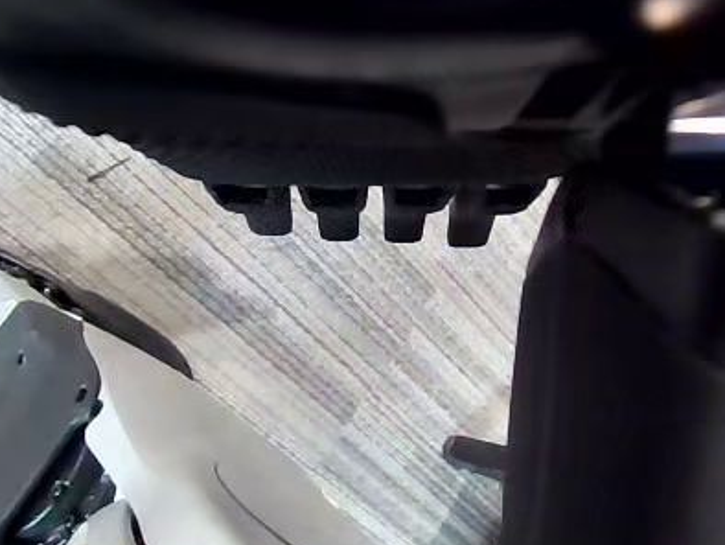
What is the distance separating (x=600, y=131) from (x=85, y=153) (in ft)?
1.423

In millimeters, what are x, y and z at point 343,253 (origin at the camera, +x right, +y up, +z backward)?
(-18, 17, -488)

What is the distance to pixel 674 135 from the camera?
0.153 feet

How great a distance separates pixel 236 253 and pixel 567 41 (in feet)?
1.391

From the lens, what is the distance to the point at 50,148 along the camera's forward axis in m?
0.406

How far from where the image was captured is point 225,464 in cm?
14.4

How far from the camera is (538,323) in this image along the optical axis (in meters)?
0.059

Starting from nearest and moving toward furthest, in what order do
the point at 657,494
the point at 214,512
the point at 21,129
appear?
the point at 657,494, the point at 214,512, the point at 21,129

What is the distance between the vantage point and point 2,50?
0.049 m

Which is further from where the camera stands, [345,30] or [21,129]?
[21,129]

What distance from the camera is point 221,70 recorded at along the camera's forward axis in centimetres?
4.8

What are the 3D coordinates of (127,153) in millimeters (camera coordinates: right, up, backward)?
(-177, 89, -424)

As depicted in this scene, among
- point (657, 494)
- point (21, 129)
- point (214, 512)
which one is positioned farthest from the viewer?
point (21, 129)

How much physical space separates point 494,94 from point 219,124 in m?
0.026

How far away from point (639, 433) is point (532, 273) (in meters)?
0.024

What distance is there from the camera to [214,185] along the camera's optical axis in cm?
8.9

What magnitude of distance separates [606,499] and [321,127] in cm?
4.3

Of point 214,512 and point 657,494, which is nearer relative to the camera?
point 657,494

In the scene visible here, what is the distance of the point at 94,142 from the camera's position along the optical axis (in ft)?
1.365

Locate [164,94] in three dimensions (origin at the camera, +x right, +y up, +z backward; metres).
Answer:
(-0.018, 0.016, -0.052)

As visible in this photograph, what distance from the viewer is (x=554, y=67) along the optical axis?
45mm

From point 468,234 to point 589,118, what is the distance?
7.8 cm

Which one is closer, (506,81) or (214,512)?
(506,81)
